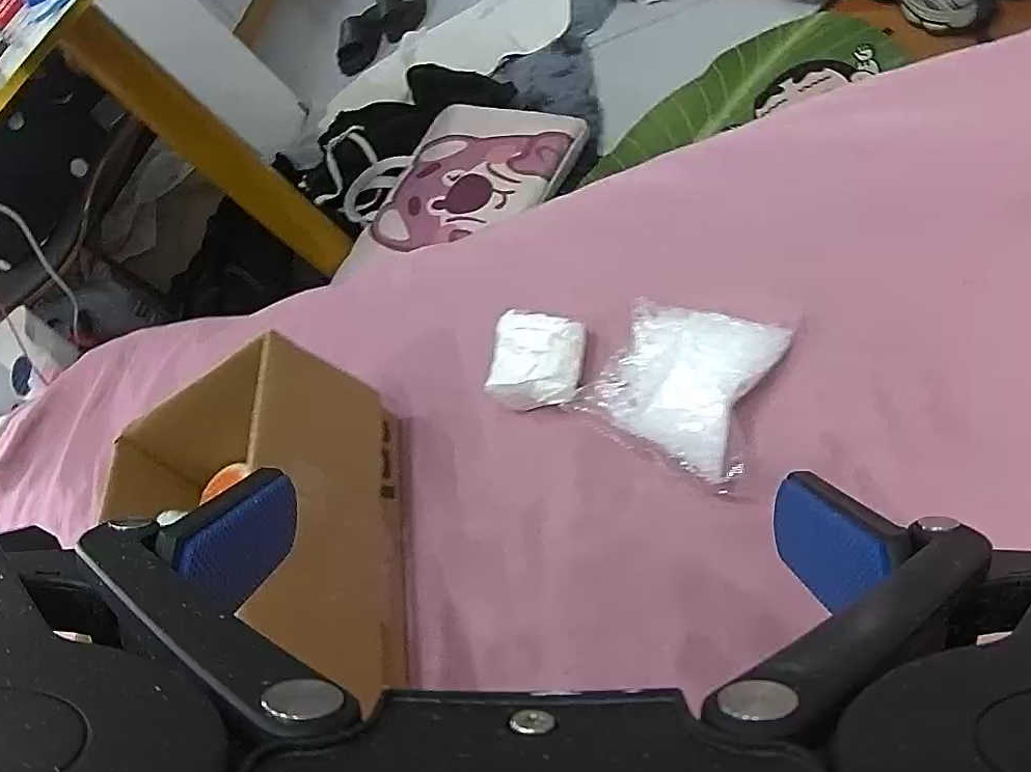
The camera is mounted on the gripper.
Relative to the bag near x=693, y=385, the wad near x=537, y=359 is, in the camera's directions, 2.4 inches to the left, 0.2 inches up and 2.2 inches forward.
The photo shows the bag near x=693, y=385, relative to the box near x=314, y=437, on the right.
